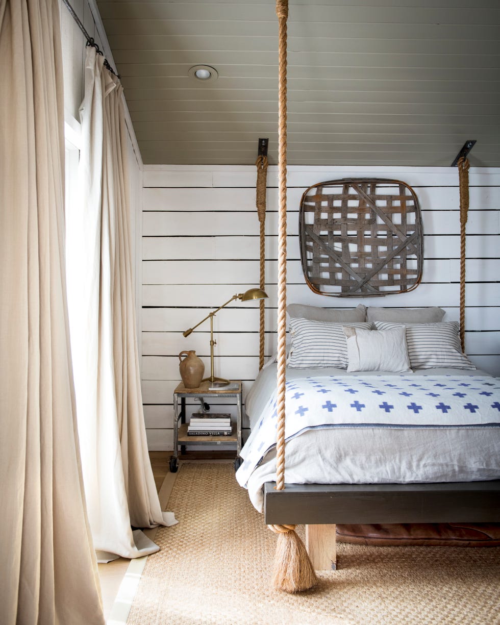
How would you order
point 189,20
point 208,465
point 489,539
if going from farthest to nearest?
point 208,465, point 189,20, point 489,539

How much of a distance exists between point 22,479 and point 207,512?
139cm

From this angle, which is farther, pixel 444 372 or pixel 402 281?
pixel 402 281

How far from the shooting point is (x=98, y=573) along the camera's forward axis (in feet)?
5.16

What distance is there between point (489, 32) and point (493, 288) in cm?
177

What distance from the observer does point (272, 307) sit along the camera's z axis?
348 cm

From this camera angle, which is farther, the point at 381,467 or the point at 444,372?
the point at 444,372

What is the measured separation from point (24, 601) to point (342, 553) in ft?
4.32

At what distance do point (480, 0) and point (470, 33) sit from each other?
0.18 metres

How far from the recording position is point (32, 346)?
1.31 meters

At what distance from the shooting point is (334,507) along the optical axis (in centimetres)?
167

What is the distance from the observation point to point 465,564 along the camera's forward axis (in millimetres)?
1913

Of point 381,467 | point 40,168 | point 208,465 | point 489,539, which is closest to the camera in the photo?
point 40,168

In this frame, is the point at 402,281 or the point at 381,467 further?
the point at 402,281

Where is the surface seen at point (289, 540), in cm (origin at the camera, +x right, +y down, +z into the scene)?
(15, 86, 171)

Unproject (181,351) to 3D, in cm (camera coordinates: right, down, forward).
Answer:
(-52, 30, 346)

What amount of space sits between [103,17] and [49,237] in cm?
175

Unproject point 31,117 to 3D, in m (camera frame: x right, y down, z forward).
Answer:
(-0.63, -0.56, 1.32)

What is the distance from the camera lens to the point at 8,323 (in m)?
1.23

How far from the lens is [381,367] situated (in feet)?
9.02

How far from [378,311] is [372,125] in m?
1.30

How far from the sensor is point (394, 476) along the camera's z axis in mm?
1713

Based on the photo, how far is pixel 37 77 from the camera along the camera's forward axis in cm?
136
